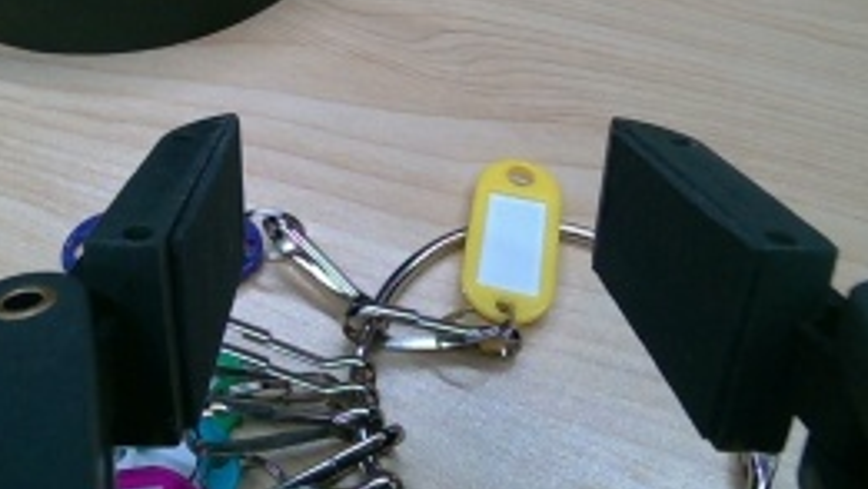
the yellow tag at <517, 207> aperture needed = 2.1 centimeters
the yellow tag at <517, 207> distance from viewpoint = 17.8 centimeters
